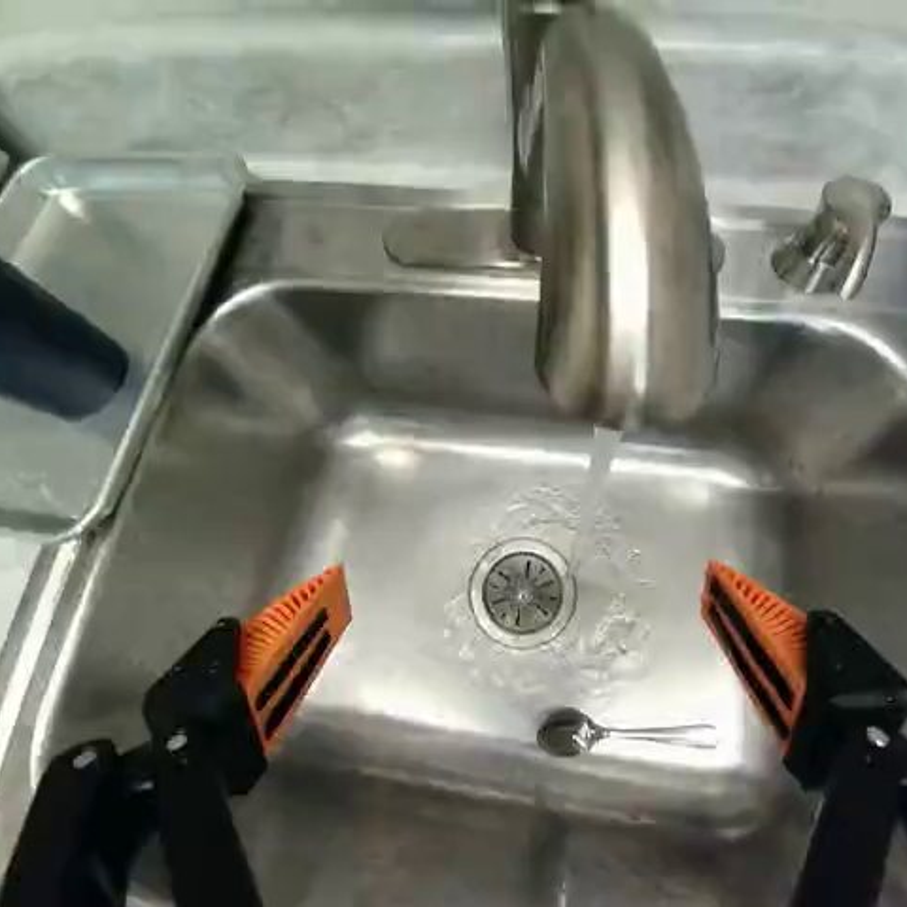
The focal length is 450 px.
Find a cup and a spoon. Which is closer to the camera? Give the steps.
Cup: at (14, 322), depth: about 25.8 cm
Spoon: at (628, 734), depth: about 41.6 cm
Depths: 25.8 < 41.6
Closer to the camera: cup
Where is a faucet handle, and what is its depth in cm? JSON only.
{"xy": [836, 235], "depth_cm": 28.8}
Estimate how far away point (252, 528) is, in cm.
42.5
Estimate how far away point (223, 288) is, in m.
0.358
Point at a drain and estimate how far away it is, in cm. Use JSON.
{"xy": [522, 592], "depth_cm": 46.8}
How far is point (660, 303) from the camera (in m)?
0.110
